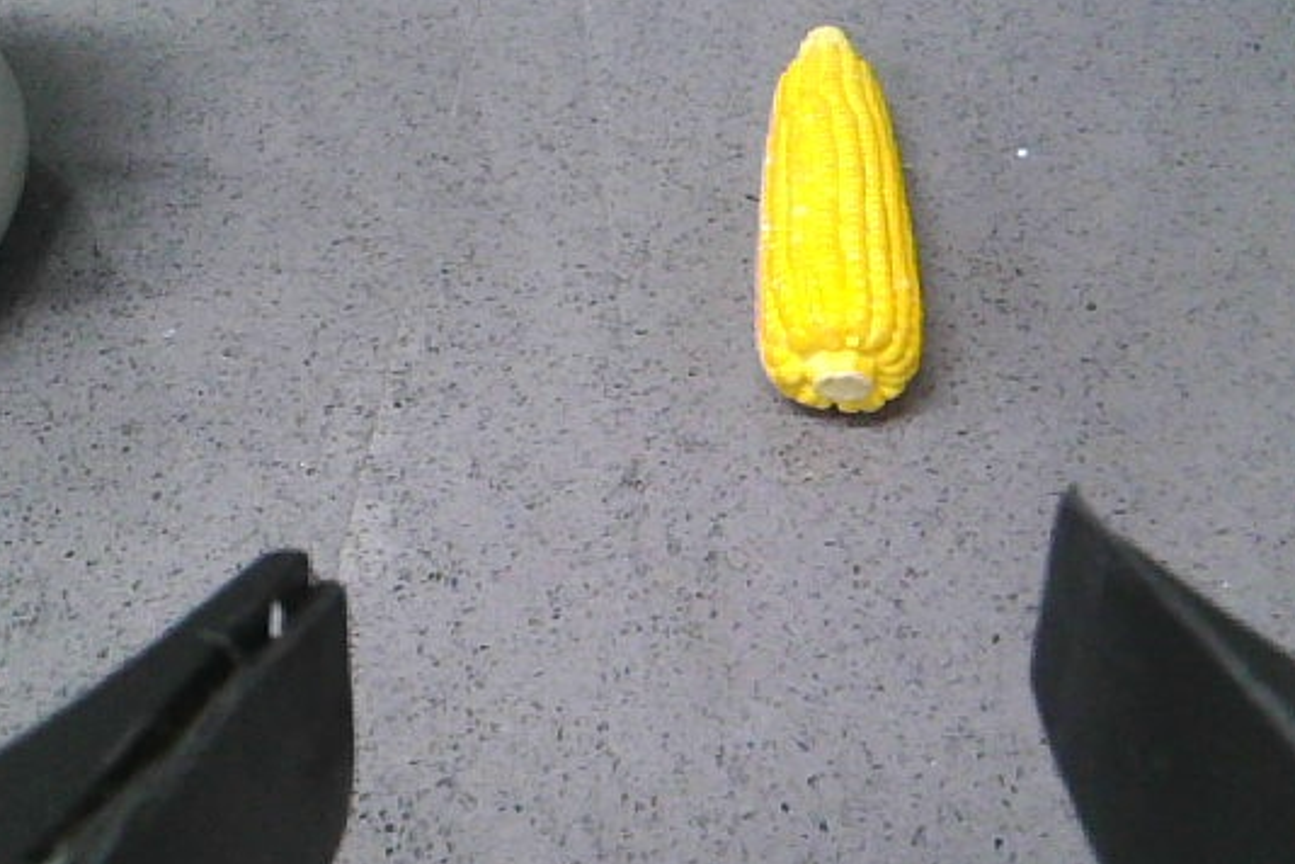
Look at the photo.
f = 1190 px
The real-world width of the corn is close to 5 centimetres.
